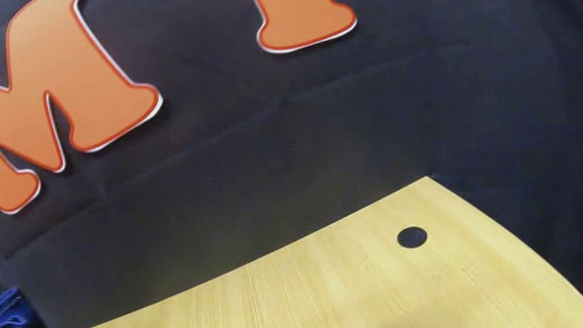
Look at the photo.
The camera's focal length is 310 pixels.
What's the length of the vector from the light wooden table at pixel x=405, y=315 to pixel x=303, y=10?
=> around 0.504m
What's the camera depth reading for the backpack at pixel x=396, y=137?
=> I don't see any backpack in this image.
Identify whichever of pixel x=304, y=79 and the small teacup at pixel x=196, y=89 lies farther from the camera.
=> This image doesn't seem to have a small teacup in it.
